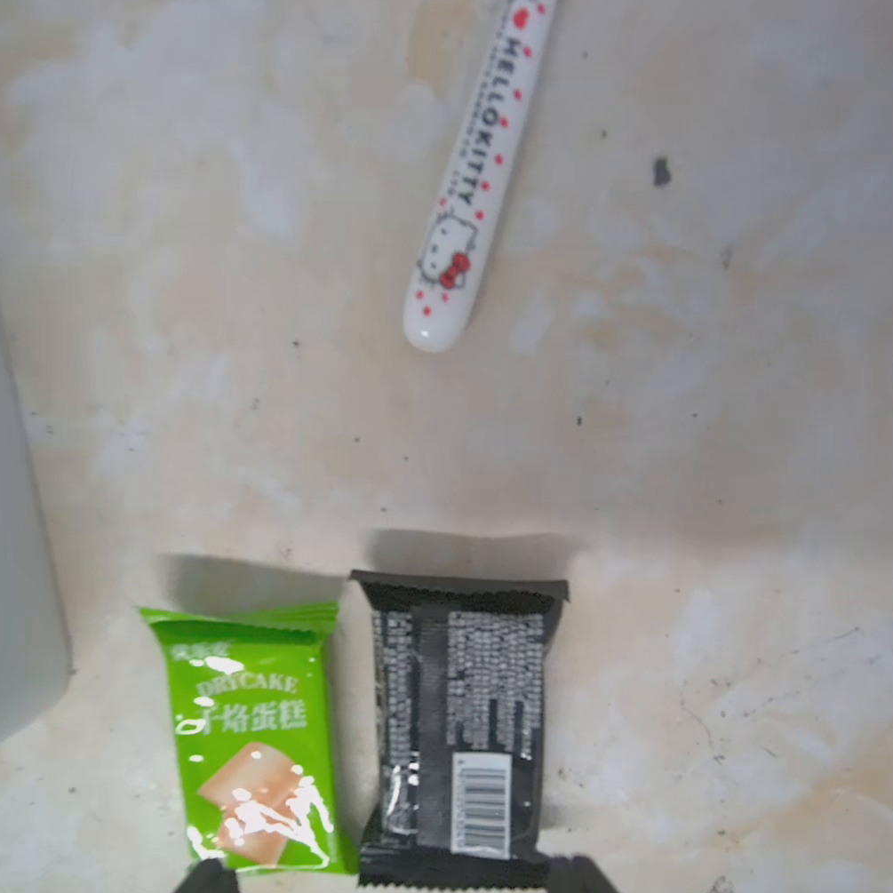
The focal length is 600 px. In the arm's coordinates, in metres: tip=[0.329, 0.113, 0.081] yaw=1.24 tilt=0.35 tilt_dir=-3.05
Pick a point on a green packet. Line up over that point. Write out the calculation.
Green packet: at (245, 667)
Spot straight below the gripper: (434, 701)
Gap right in the image ~ -0.048 m
Gap up in the image ~ 0.006 m
Image right, in the arm's axes = (cos(yaw), sin(yaw)) = (cos(1.24), sin(1.24)) = (0.325, 0.946)
Image up, in the arm's axes = (-sin(yaw), cos(yaw)) = (-0.946, 0.325)
Move = gap right * image right + gap up * image up = -0.048 * (0.325, 0.946) + 0.006 * (-0.946, 0.325) = (-0.021, -0.043) m
Target = tip + move = (0.329, 0.113) + (-0.021, -0.043) = (0.308, 0.070) m
Distance to move = sqrt((-0.021)**2 + (-0.043)**2) = 0.048 m
Lined up before the move (within 0.02 m)? 0.048 >= 0.02, so no
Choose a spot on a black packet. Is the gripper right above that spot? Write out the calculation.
Black packet: at (458, 634)
Spot straight below the gripper: (434, 701)
Gap right in the image ~ 0.006 m
Gap up in the image ~ 0.016 m
Image right, in the arm's axes = (cos(yaw), sin(yaw)) = (cos(1.24), sin(1.24)) = (0.325, 0.946)
Image up, in the arm's axes = (-sin(yaw), cos(yaw)) = (-0.946, 0.325)
Move = gap right * image right + gap up * image up = 0.006 * (0.325, 0.946) + 0.016 * (-0.946, 0.325) = (-0.013, 0.011) m
Target = tip + move = (0.329, 0.113) + (-0.013, 0.011) = (0.316, 0.124) m
Distance to move = sqrt((-0.013)**2 + 0.011**2) = 0.017 m
Lined up (within 0.02 m)? 0.017 < 0.02, so yes
